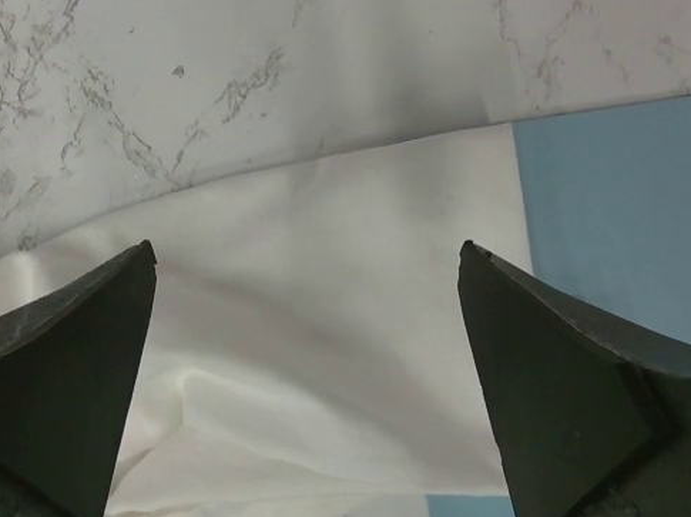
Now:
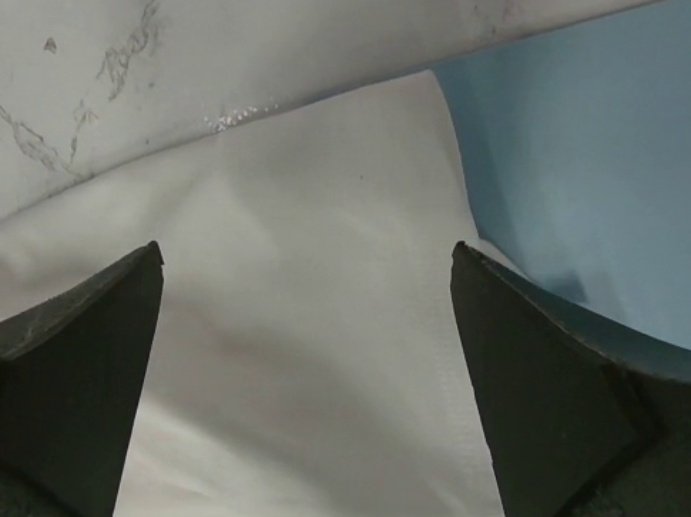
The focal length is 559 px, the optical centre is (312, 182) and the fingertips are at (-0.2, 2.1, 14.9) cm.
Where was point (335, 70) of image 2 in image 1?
[418, 121]
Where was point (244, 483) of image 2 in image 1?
[336, 444]
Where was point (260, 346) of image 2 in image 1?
[334, 339]
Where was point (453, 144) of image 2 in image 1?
[518, 183]
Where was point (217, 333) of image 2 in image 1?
[302, 323]
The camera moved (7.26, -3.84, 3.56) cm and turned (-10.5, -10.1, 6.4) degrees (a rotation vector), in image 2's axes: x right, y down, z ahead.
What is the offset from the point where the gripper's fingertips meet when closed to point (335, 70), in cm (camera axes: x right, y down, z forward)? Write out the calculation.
In image 1: (418, 121)
Lens distortion: small
With the camera's turn undone = (418, 121) rotated by (10.5, 10.1, -6.4) degrees = (517, -11)
Parallax in x = 517 − 335 = 182 px
Pixels from centre = 517 − 312 = 205 px
Depth = (focal length × move right − pixels from centre × move ahead) ÷ parallax = (559 × 7.26 − 205 × 3.56) ÷ 182 = (4058.34 − 729.8) ÷ 182 = 3328.54 ÷ 182 = 18.3 cm
Right of the camera = (x − centre x) × depth ÷ focal length = (335 − 312) × 18.3 ÷ 559 = 0.8 cm
Down from the camera = (y − centre y) × depth ÷ focal length = (70 − 182) × 18.3 ÷ 559 = -3.7 cm
From the fingertips = (right, down, depth) − fingertips = (0.8, -3.7, 18.3) − (-0.2, 2.1, 14.9) = (1.0, -5.8, 3.4) cm
Between the fingers? no
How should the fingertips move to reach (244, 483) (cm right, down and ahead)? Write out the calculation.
In image 1: (336, 444)
Lens distortion: small
With the camera's turn undone = (336, 444) rotated by (10.5, 10.1, -6.4) degrees = (454, 323)
Parallax in x = 454 − 244 = 210 px
Pixels from centre = 454 − 312 = 142 px
Depth = (focal length × move right − pixels from centre × move ahead) ÷ parallax = (559 × 7.26 − 142 × 3.56) ÷ 210 = (4058.34 − 505.52) ÷ 210 = 3552.82 ÷ 210 = 16.9 cm
Right of the camera = (x − centre x) × depth ÷ focal length = (244 − 312) × 16.9 ÷ 559 = -2.1 cm
Down from the camera = (y − centre y) × depth ÷ focal length = (483 − 182) × 16.9 ÷ 559 = 9.1 cm
From the fingertips = (right, down, depth) − fingertips = (-2.1, 9.1, 16.9) − (-0.2, 2.1, 14.9) = (-1.9, 7.0, 2.0) cm
Between the fingers? no
